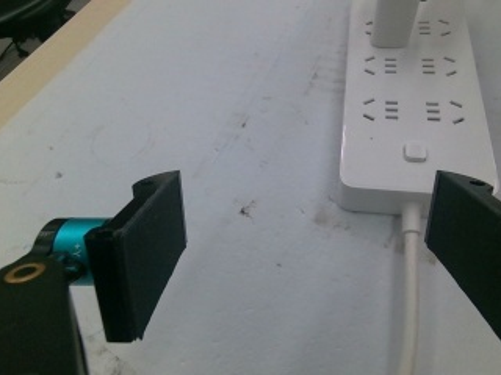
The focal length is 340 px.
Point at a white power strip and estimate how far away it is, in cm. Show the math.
Location: (415, 122)
Edge pixels: (345, 107), (482, 107)
Span in the image = 482 - 345 = 137 px
Real span: about 8.5 cm
Distance = focal length * real span / span in the image = 340 * 8.5 / 137 = 21.1 cm
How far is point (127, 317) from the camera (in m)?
0.073
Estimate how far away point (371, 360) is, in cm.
17.4
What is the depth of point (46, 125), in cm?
29.6
